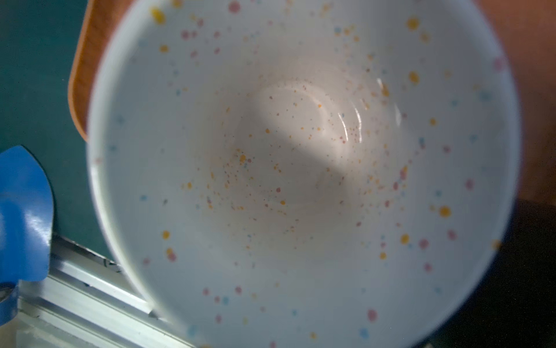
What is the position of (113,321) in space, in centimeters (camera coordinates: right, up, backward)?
(-13.5, -12.3, -16.0)

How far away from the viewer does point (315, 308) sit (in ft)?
0.19

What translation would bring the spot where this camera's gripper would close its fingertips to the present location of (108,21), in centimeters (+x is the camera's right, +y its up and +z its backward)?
(-11.2, 13.7, -3.5)

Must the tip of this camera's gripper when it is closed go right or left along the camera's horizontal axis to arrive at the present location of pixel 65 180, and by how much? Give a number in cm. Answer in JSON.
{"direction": "left", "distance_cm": 16.0}

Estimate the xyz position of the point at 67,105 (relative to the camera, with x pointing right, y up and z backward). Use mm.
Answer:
(-153, 37, -141)

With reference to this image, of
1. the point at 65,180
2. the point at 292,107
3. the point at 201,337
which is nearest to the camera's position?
the point at 201,337

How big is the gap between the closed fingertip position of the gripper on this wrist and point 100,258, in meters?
0.16

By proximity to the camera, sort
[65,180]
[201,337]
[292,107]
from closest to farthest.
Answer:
[201,337] → [292,107] → [65,180]

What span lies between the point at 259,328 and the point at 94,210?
0.550 ft

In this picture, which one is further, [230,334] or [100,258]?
[100,258]

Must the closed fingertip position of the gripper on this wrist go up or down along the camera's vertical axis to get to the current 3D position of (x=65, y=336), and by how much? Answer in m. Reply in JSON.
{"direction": "down", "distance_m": 0.086}

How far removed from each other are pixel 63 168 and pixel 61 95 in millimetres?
50

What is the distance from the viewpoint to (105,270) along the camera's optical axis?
15.7 cm

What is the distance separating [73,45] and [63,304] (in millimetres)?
189

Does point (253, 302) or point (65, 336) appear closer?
point (253, 302)

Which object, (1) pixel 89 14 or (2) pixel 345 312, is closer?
(2) pixel 345 312

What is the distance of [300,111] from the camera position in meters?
0.12

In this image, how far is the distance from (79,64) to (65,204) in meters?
0.10

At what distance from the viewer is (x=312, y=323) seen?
0.06 metres

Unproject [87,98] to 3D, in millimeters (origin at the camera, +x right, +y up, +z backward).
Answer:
(-132, 40, -133)

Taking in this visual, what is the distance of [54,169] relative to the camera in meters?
0.15

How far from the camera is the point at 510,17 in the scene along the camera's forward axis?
0.395ft

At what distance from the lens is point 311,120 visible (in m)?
0.12

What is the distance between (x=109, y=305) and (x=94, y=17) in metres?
0.20

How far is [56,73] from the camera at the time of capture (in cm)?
13.9

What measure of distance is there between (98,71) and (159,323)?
0.603 ft

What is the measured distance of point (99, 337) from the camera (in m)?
0.16
